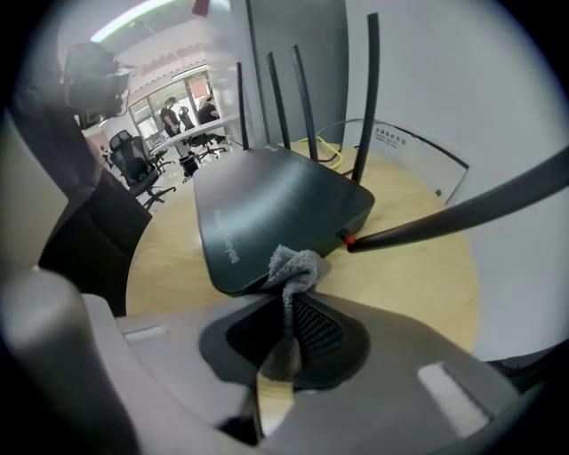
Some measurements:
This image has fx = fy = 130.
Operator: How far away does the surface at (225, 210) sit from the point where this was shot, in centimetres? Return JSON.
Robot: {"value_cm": 13}
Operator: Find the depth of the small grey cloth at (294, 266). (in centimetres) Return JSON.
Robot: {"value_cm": 10}
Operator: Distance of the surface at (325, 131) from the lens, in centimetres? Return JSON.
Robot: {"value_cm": 48}
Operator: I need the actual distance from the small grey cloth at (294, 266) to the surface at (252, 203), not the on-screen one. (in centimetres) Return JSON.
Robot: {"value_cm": 7}
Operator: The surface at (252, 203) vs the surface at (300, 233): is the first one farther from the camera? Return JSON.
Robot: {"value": true}
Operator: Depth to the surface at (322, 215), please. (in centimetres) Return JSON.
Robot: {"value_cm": 12}
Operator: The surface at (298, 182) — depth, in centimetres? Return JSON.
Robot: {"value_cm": 15}
